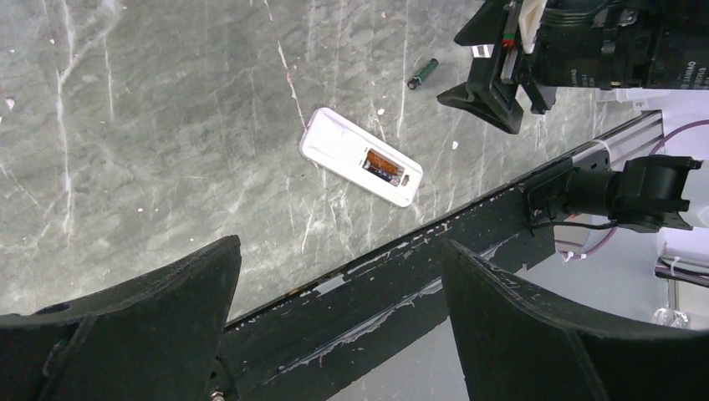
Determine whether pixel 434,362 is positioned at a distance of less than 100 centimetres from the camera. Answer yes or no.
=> yes
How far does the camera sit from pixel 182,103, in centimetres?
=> Roughly 28.2 centimetres from the viewpoint.
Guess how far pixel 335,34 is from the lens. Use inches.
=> About 13.2 inches.
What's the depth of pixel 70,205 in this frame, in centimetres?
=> 25.5 centimetres or so.
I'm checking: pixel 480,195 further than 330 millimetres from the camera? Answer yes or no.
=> yes
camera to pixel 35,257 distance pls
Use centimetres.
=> About 24.9 centimetres.
